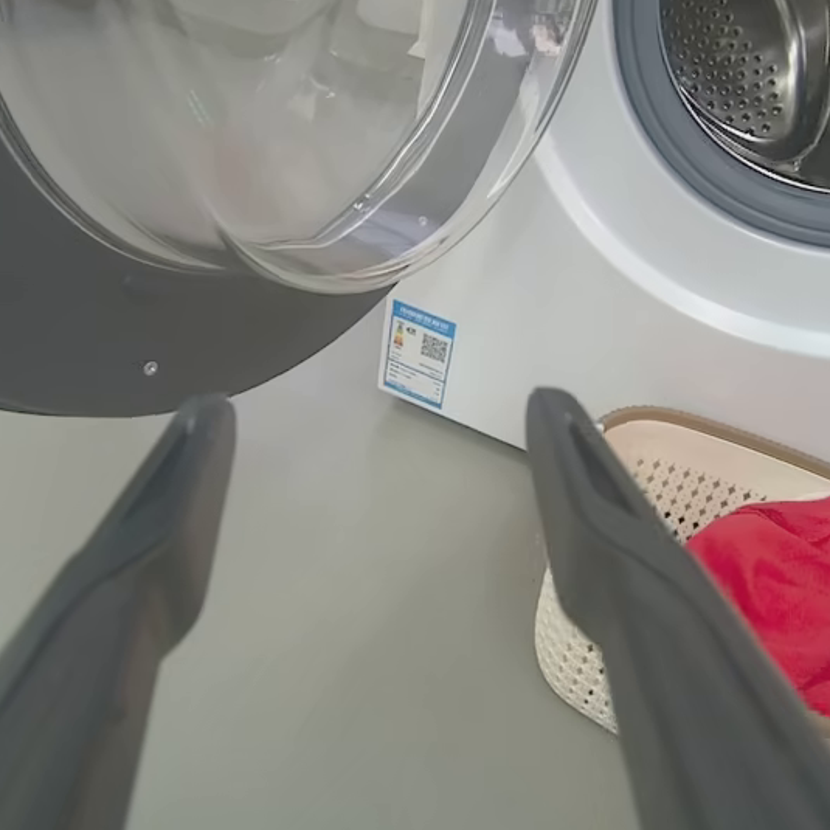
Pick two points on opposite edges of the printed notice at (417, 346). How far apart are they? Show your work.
Actual size: about 8.7 cm
Edge pixels: (408, 397), (424, 313)
Size in the image = sqrt((424 - 408)^2 + (397 - 313)^2) = 86 px
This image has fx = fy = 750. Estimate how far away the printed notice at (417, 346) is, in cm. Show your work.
Distance = focal length * actual size / size in the image = 750 * 8.7 / 86 = 75.9 cm
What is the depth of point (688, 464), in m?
0.634
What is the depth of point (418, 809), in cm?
47.4
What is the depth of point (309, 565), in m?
0.596
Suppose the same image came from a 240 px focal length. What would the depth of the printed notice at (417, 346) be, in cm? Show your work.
Distance = focal length * actual size / size in the image = 240 * 8.7 / 86 = 24.3 cm
